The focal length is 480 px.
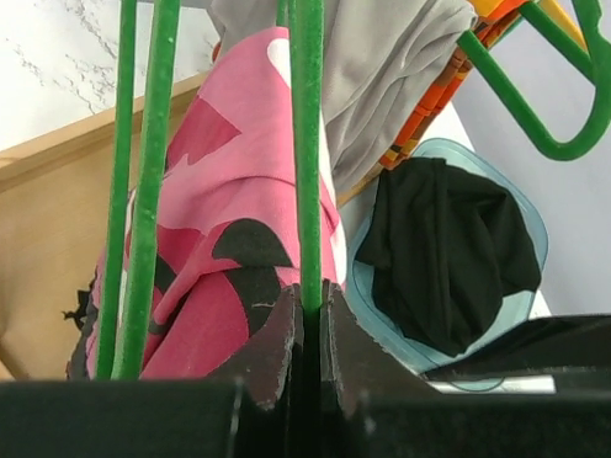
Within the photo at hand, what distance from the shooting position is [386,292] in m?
0.616

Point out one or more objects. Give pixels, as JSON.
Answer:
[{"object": "green plastic hanger", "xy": [309, 123]}]

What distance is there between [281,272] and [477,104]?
0.852 metres

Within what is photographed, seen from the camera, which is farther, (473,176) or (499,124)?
(499,124)

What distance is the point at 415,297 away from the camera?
1.910 feet

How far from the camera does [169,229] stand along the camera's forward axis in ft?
0.794

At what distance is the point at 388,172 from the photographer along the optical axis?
621mm

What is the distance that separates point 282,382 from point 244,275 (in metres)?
0.123

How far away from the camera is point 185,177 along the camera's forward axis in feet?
0.829

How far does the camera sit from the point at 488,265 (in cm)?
60.6

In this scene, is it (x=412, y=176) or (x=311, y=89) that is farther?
(x=412, y=176)

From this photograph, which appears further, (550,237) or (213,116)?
(550,237)

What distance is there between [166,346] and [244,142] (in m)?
0.106

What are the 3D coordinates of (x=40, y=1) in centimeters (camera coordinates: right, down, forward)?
(-33.0, -28.2, 60.7)

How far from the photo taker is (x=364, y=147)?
1.336 feet

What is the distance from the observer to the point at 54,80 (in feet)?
1.877

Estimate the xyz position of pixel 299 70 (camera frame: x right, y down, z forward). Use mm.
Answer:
(-1, -40, 122)

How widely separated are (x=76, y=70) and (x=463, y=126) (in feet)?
2.297
